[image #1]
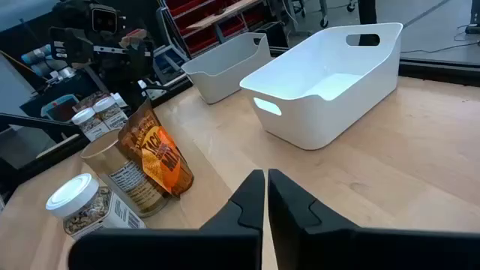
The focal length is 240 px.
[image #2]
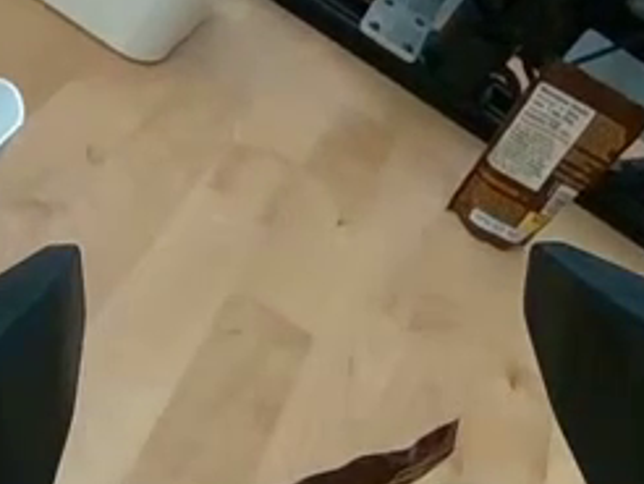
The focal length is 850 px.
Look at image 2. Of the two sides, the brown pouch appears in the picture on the right.
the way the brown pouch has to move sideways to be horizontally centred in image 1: right.
